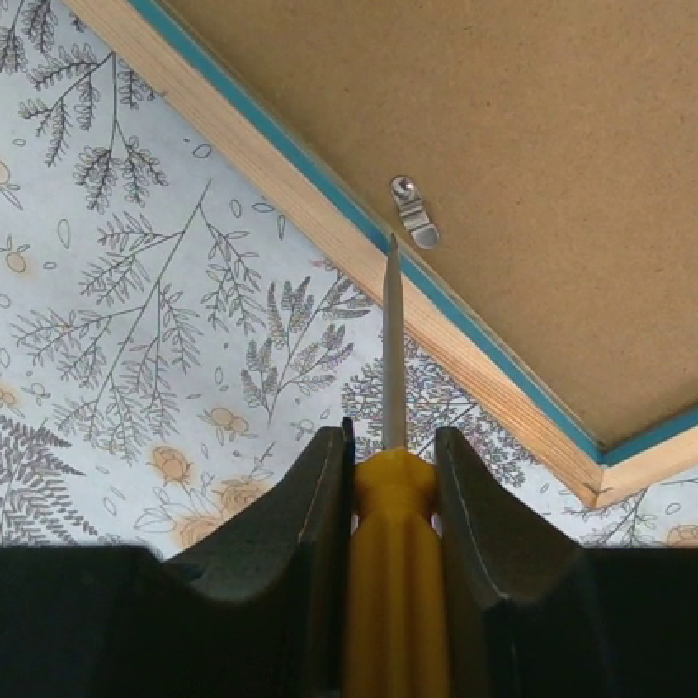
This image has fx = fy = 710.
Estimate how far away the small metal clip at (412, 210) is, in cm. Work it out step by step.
Physical size: about 2.3 cm
Edge pixels: (396, 176), (429, 246)
Size in the image = sqrt((429 - 396)^2 + (246 - 176)^2) = 77 px
Depth = focal length * physical size / size in the image = 710 * 2.3 / 77 = 21.2 cm
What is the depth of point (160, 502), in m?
0.335
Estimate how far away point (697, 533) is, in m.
0.276
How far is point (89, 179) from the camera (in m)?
0.239
